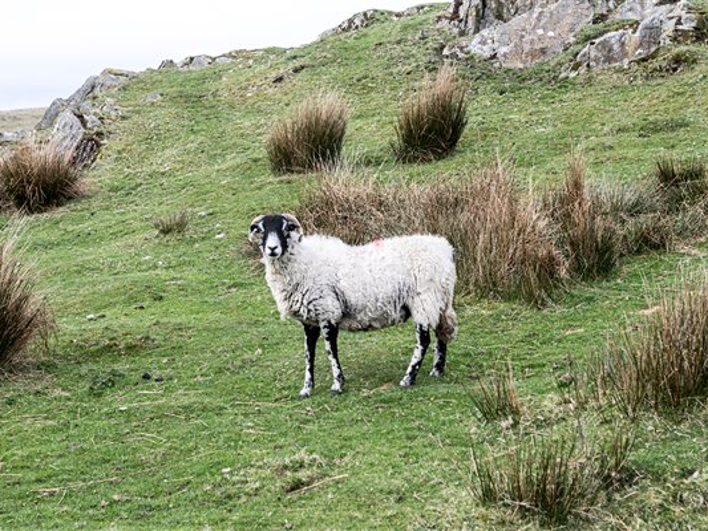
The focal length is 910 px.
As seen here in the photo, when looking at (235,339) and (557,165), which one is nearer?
(235,339)

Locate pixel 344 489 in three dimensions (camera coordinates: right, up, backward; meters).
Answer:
(-0.06, -1.32, -5.37)

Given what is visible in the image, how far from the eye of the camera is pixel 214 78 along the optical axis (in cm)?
2683

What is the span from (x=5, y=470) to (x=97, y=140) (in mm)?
14997

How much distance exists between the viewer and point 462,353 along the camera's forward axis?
802 cm

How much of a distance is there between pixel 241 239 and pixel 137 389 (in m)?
5.05

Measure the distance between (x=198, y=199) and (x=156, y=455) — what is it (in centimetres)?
933

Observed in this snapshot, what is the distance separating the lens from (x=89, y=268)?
1264cm

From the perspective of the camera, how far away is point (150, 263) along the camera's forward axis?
12.5 m

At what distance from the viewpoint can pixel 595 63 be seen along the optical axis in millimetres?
18049

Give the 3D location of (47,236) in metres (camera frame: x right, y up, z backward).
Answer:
(-5.03, 0.47, -14.87)

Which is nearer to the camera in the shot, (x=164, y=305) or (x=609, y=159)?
(x=164, y=305)

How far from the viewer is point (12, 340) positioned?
26.8 ft

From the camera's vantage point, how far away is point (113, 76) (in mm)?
28722

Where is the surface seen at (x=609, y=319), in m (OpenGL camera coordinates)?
(2.29, -0.48, -8.16)

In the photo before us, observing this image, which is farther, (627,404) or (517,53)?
(517,53)

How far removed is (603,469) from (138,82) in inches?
948

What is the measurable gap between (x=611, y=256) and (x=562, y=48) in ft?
36.5

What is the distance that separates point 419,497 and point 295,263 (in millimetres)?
2776

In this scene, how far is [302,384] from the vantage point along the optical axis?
7659 mm

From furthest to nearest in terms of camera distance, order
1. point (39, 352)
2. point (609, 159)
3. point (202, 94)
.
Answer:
point (202, 94) → point (609, 159) → point (39, 352)

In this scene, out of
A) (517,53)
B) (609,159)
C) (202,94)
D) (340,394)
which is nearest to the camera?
(340,394)

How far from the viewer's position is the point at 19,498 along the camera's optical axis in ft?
19.4
